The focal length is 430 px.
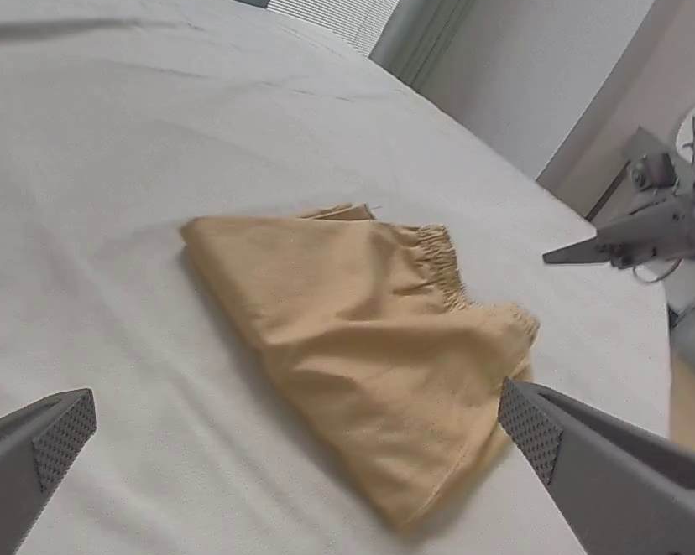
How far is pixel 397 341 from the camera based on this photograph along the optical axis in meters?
0.287

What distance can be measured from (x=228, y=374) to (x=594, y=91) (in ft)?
6.674

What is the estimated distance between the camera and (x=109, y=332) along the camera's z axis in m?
0.233

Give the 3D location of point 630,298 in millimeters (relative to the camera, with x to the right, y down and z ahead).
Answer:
(565, 64, 811)

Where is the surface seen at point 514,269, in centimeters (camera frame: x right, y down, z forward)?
(23.3, -0.6, 59.8)

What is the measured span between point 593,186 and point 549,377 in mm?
2287

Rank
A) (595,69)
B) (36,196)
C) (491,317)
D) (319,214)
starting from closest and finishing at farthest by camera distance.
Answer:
1. (36,196)
2. (491,317)
3. (319,214)
4. (595,69)

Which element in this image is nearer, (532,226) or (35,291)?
(35,291)

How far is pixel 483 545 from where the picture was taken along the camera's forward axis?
0.265m

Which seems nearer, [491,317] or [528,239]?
[491,317]

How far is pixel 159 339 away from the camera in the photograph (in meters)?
0.250

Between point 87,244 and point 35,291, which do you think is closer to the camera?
point 35,291

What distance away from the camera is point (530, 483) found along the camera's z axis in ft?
1.065

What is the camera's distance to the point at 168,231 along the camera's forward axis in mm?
311

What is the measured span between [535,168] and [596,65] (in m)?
0.538

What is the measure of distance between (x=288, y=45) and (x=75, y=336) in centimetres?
97.0

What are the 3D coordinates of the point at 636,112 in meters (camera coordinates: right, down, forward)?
(1.624, -0.815, 2.064)

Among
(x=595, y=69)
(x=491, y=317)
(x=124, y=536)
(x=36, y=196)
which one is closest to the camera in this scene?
(x=124, y=536)

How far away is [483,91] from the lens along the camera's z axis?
6.300 feet

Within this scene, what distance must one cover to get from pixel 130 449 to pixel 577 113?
6.857 feet

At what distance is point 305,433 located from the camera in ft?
0.863

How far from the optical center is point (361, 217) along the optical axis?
45.9cm

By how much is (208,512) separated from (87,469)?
61mm
